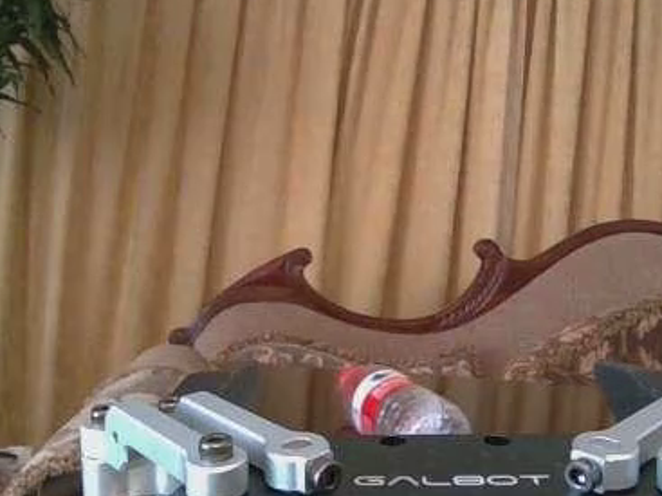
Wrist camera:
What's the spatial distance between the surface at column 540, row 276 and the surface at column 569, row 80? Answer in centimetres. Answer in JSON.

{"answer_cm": 93.8}

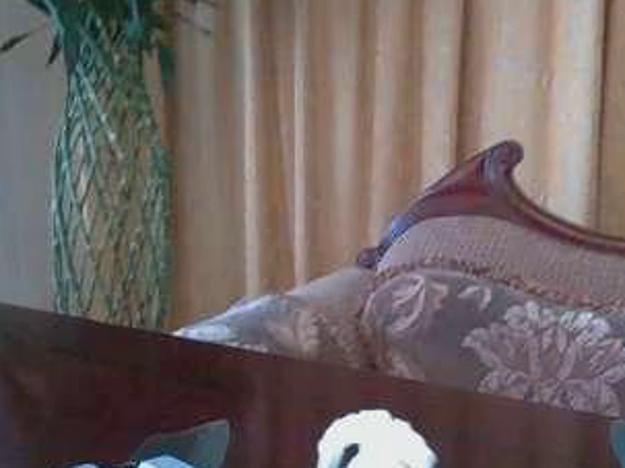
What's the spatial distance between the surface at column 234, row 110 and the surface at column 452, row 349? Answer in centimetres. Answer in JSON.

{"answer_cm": 144.1}

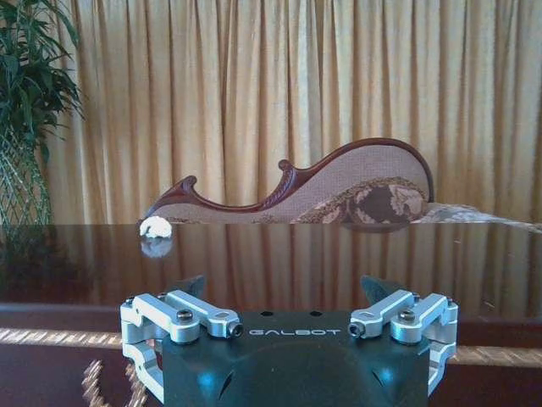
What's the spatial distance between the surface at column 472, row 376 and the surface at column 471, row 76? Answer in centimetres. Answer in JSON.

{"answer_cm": 254.3}

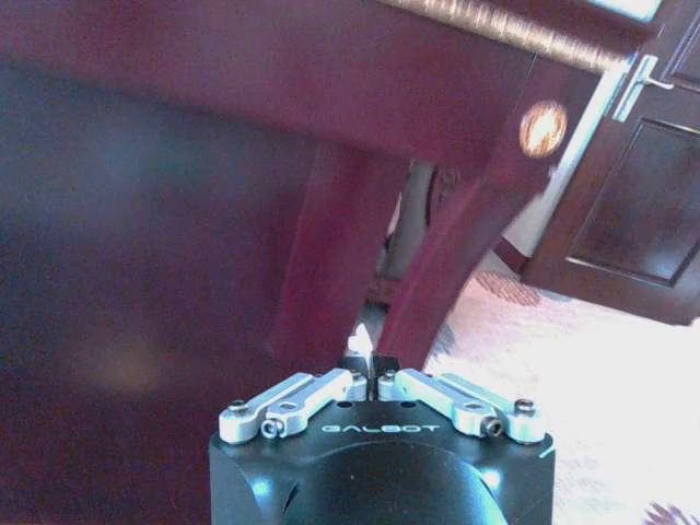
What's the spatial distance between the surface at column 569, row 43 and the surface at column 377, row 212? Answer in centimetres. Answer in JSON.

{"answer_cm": 52.0}

